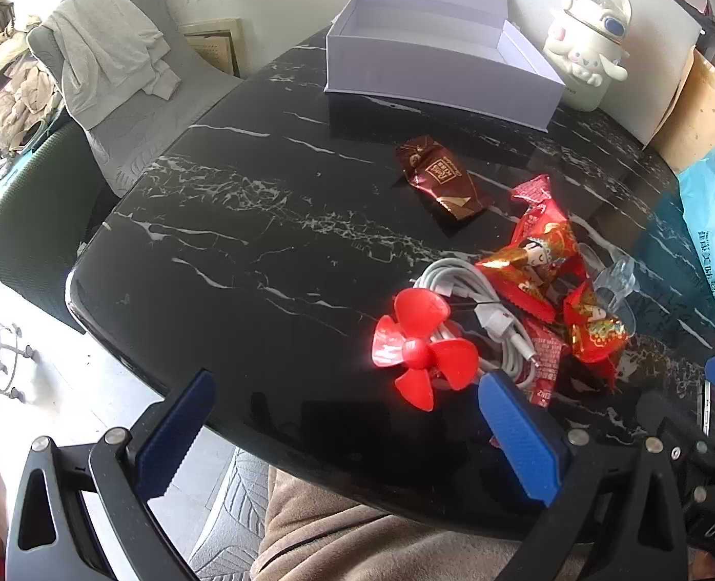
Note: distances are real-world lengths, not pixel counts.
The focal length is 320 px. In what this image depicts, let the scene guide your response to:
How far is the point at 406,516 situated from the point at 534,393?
0.09 metres

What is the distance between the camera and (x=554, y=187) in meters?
0.21

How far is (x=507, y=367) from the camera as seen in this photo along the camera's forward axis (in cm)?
13.8

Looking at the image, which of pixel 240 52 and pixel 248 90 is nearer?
pixel 248 90

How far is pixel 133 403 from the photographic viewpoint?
77.9 cm

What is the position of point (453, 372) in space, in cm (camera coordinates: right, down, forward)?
(3.9, 3.4, 12.2)

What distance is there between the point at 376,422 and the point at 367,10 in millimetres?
486

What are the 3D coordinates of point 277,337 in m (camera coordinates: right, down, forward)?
(-0.041, 0.024, 0.156)

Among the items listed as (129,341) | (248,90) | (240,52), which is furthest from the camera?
(240,52)

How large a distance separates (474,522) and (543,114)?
32.8cm

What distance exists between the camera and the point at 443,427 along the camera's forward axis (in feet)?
0.46

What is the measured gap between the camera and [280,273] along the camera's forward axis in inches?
6.71

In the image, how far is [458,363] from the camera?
0.12 m

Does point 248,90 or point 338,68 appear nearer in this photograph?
point 338,68

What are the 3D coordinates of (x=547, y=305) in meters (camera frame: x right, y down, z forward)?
(0.103, 0.010, 0.149)

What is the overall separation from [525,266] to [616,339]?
0.07 meters

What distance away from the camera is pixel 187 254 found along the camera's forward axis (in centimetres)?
17.3

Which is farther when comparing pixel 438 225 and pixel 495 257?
pixel 438 225

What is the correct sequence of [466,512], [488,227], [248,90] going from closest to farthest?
[466,512] < [488,227] < [248,90]

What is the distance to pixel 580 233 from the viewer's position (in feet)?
0.64

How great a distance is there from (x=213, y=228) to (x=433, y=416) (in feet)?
0.55

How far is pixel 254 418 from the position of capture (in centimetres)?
13.9

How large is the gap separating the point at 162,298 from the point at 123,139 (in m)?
0.70
